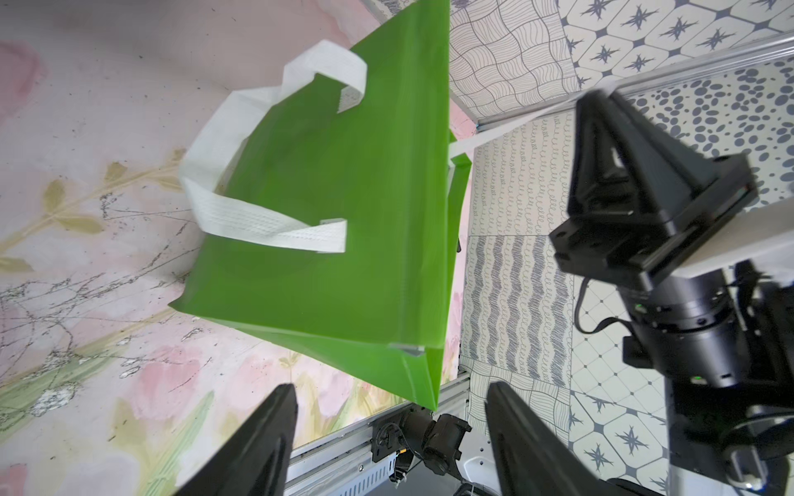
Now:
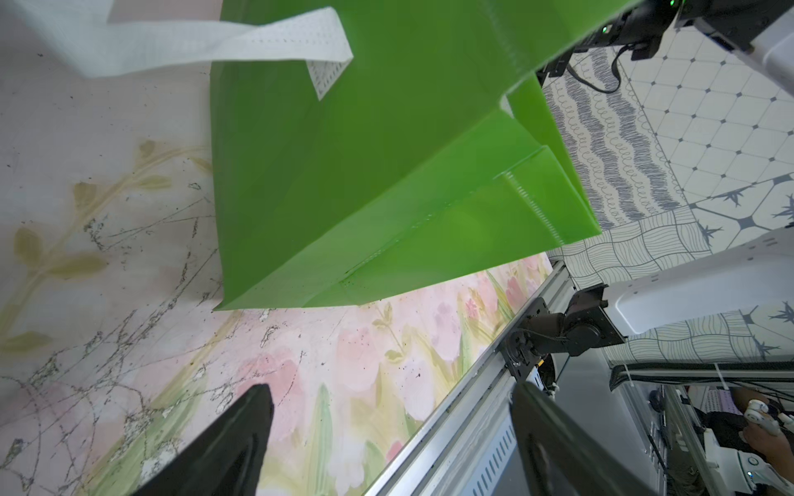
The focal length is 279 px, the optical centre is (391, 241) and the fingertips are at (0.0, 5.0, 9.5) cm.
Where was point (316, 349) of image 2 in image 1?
[222, 360]
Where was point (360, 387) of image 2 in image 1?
[240, 406]
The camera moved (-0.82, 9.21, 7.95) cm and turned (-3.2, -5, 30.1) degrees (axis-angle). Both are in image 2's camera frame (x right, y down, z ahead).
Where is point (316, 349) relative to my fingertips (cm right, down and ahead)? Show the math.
Same point in image 1: (222, 360)
Lens distortion: small
Corrected for the turn = (222, 360) rotated by (3.2, 5, -30.1) degrees = (329, 396)
Parallax in y = 396 - 349 = 47 px
Pixels from centre = 396 - 241 = 155 px
Depth = (focal length · move down - pixels from centre · move ahead) / parallax = (279 · 9.21 - 155 · 7.95) / 47 = (2569.59 - 1232.25) / 47 = 1337.34 / 47 = 28.5 cm
Right of the camera ≈ -7.7 cm
Down from the camera ≈ 10.4 cm
From the fingertips = (right, down, depth) - fingertips = (-7.7, 10.4, 28.5) - (0.0, 5.0, 9.5) = (-7.7, 5.4, 19.0) cm
Would closing now pinch that exact spot? no
